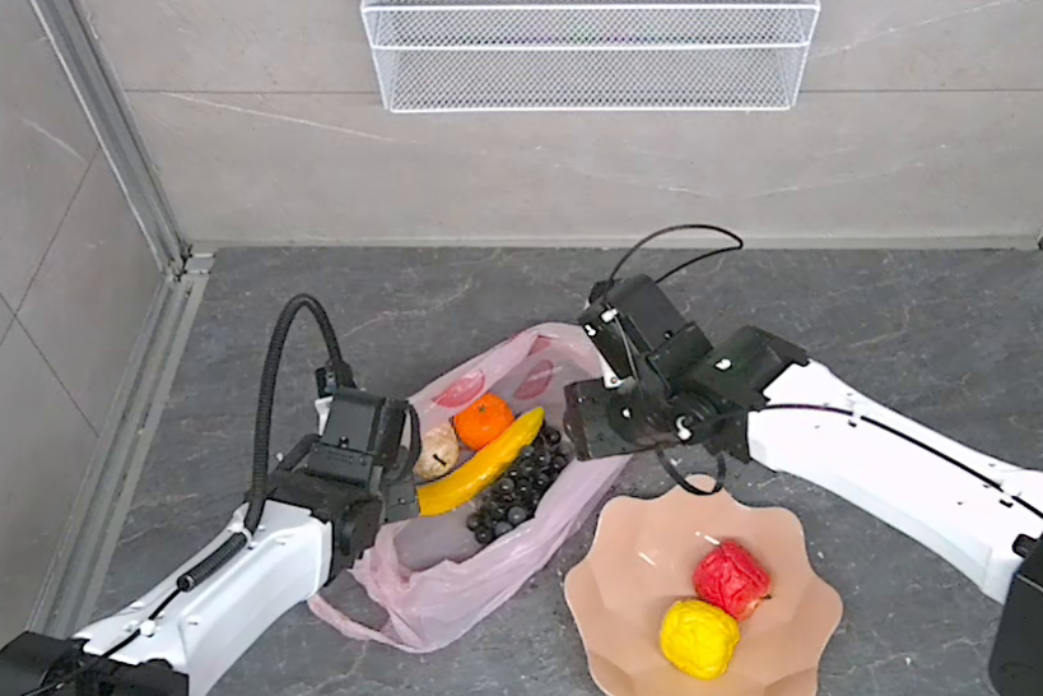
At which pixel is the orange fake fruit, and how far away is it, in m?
(482, 420), 1.001 m
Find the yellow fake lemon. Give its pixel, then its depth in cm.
(694, 632), 83.8 cm
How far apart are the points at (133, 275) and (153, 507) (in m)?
0.339
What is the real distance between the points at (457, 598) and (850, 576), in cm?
39.6
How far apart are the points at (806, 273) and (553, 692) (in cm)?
62.5
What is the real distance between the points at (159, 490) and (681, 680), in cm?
58.9
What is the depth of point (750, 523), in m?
0.934
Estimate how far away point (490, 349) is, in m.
0.967
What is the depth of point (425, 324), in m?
1.155
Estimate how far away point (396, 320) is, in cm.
115.7
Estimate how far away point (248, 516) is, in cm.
58.7
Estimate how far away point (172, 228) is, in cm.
122.8
